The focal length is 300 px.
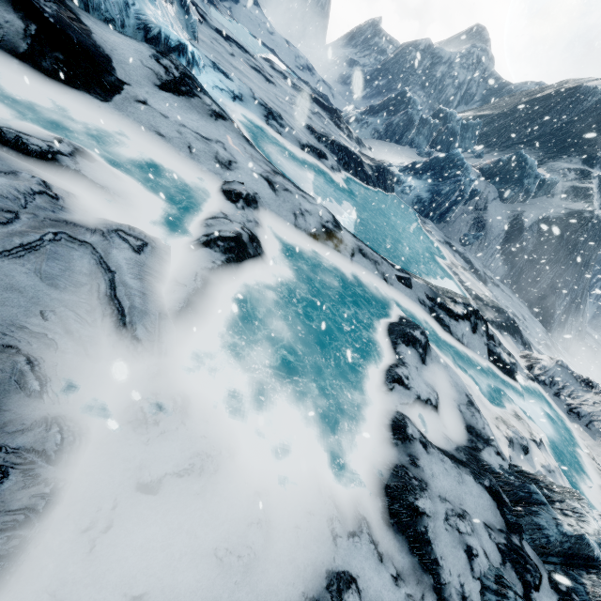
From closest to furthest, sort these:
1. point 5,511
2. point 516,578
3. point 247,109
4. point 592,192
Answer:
point 5,511 < point 516,578 < point 247,109 < point 592,192

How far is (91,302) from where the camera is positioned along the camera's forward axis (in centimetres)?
319

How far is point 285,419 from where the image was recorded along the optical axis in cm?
407

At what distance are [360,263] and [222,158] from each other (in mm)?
4693

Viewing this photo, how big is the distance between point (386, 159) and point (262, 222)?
31.2 m

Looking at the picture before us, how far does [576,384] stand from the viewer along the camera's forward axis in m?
13.9

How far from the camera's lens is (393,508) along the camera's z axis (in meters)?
3.78

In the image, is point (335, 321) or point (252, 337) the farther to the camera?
point (335, 321)

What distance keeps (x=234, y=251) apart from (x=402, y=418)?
13.3ft

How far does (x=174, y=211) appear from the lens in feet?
17.9

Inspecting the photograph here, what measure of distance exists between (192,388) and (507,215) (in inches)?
1474

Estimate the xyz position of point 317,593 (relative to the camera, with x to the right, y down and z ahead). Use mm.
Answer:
(156, 2626, 2697)

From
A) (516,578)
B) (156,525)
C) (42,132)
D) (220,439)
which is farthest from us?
(42,132)

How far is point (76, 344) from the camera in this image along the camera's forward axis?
2.88 meters

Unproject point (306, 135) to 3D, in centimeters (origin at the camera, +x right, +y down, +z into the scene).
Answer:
(35, -943, 1719)

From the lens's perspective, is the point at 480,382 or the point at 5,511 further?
the point at 480,382

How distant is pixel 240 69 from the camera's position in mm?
16984

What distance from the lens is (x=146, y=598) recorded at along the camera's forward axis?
2123mm

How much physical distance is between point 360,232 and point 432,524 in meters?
10.4

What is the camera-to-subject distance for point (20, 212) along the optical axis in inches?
125

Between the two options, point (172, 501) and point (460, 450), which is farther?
point (460, 450)

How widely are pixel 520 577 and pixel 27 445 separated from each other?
5.56 m

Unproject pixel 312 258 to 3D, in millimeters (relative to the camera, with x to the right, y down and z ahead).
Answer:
(300, -1066, 7668)
